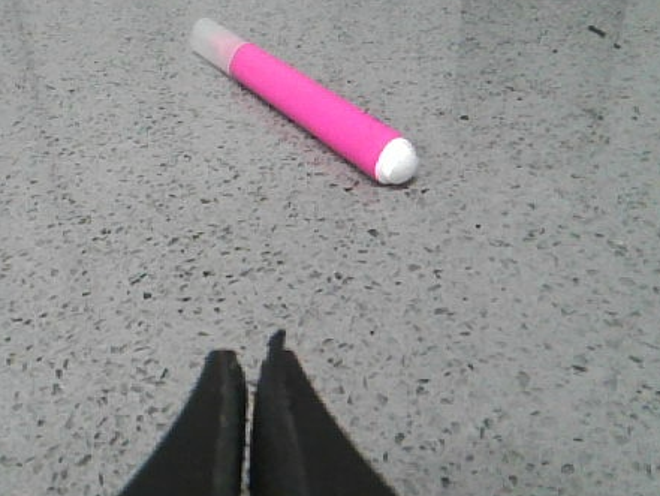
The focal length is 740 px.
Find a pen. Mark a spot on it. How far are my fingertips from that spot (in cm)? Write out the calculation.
Where the fingertips would meet: pixel (248, 403), depth: about 11.6 cm
Pen: pixel (303, 105), depth: about 25.7 cm
Forward = object depth - fingertip depth = 25.7 - 11.6 = 14.1 cm
Right of the fingertips: about 1.9 cm
Down from the fingertips: about -6.4 cm
Distance = sqrt(forward^2 + right^2 + down^2) = sqrt(14.1^2 + 1.9^2 + (-6.4)^2) = 15.6 cm
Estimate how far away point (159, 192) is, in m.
0.240
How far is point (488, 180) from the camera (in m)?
0.230
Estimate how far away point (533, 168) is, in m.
0.233
